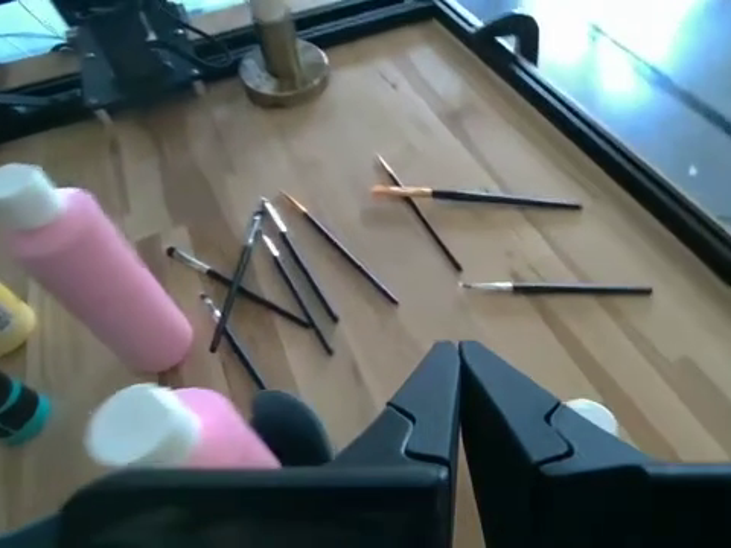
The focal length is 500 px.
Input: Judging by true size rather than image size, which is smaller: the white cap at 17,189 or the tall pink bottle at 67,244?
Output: white cap
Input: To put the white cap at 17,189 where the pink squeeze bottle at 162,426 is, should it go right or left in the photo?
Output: right
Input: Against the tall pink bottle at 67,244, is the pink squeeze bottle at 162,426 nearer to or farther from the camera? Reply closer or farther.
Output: closer
